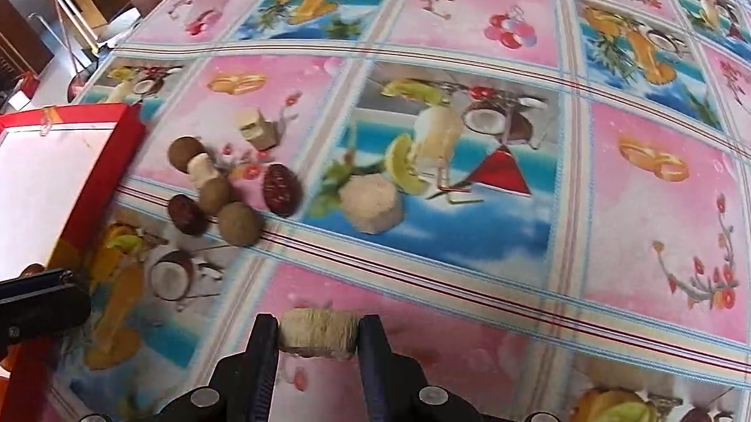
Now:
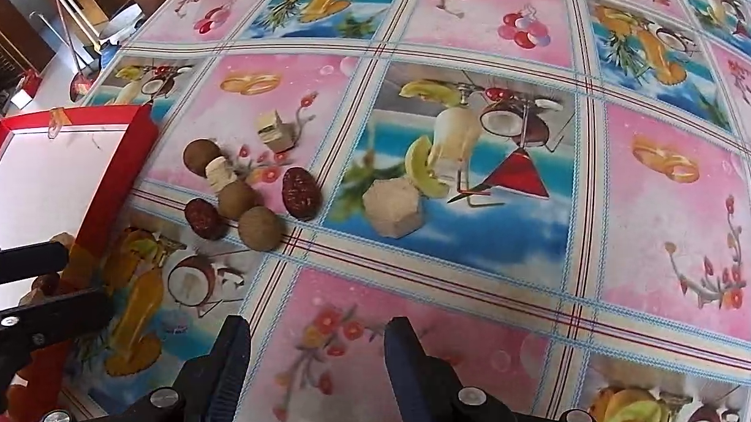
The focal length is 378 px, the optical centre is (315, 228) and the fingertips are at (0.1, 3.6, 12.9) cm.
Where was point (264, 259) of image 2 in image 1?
[243, 255]
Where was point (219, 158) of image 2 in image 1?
[202, 154]
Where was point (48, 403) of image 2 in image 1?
[30, 396]
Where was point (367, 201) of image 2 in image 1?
[344, 197]
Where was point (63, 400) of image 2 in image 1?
[46, 392]
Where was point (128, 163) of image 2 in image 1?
[115, 161]
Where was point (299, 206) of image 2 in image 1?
[278, 201]
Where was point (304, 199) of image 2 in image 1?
[282, 195]
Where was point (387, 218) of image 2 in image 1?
[365, 214]
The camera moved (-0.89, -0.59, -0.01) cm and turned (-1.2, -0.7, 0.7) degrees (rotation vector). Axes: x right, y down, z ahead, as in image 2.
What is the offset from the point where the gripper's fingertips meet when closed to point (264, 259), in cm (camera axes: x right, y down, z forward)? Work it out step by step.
Match in image 1: (243, 255)
Lens distortion: too large to triangulate
Depth: about 19.4 cm
Right of the camera = (x - centre x) * depth / focal length = (264 - 315) * 19.4 / 378 = -2.6 cm
Down from the camera = (y - centre y) * depth / focal length = (259 - 228) * 19.4 / 378 = 1.6 cm
From the fingertips = (right, down, depth) - fingertips = (-2.6, 1.6, 19.4) - (0.1, 3.6, 12.9) = (-2.7, -2.0, 6.5) cm
Between the fingers? no
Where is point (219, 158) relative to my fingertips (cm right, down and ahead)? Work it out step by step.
Match in image 1: (202, 154)
Lens distortion: too large to triangulate
Depth: about 20.6 cm
Right of the camera: about -5.4 cm
Down from the camera: about -4.0 cm
From the fingertips = (right, down, depth) - fingertips = (-5.4, -4.0, 20.6) - (0.1, 3.6, 12.9) = (-5.5, -7.6, 7.7) cm
Between the fingers? no
